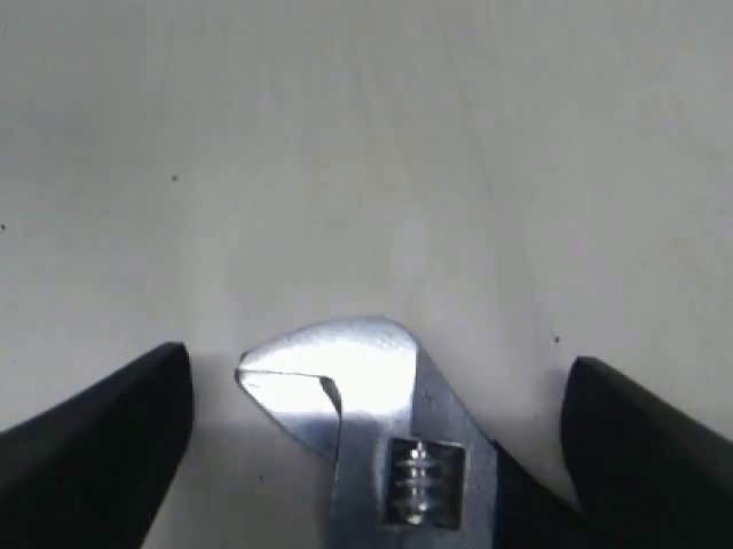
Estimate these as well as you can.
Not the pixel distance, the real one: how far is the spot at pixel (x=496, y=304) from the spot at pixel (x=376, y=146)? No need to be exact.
5 centimeters
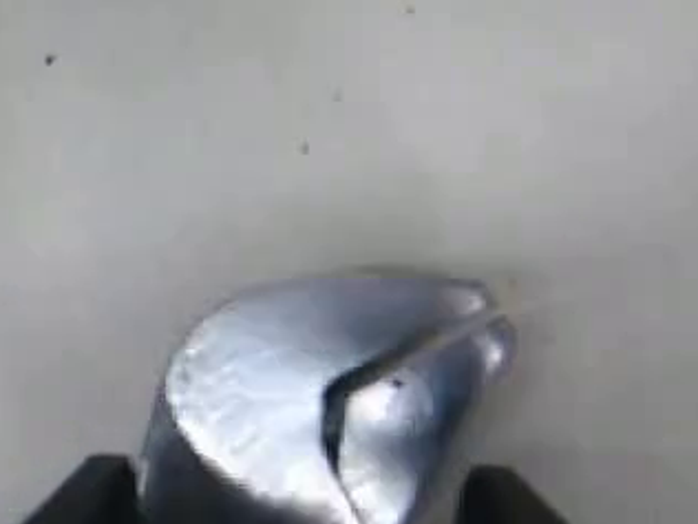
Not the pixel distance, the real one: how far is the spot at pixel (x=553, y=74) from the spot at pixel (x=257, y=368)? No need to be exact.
5 centimeters
